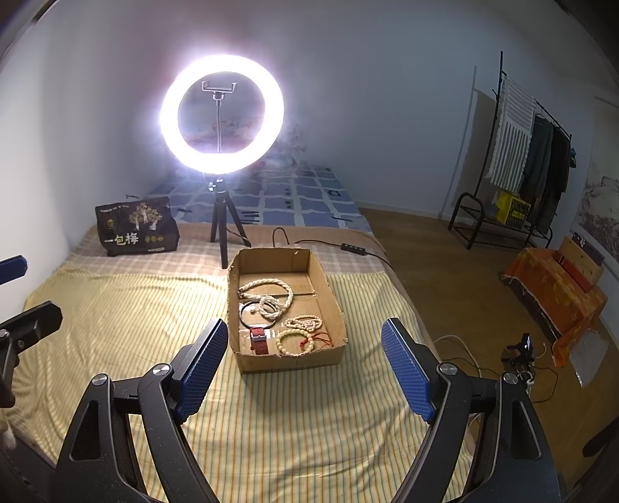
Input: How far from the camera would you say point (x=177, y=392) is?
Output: Estimated at 0.065m.
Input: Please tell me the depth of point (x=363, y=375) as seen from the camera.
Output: About 0.342m from the camera.
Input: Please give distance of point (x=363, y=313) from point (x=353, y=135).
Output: ~1.541m
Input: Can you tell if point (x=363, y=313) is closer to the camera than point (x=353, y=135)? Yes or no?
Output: yes
